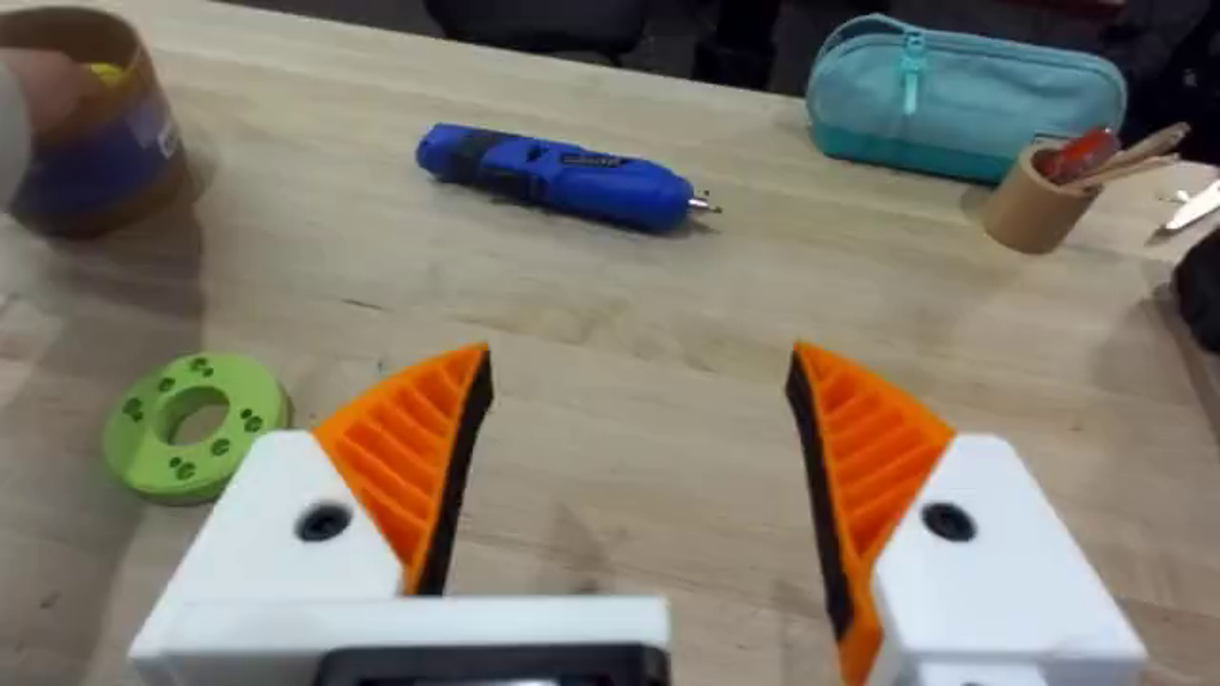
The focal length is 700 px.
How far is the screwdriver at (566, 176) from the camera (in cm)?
42.2
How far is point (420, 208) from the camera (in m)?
0.417
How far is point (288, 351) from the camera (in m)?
0.361
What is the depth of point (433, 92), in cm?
47.2
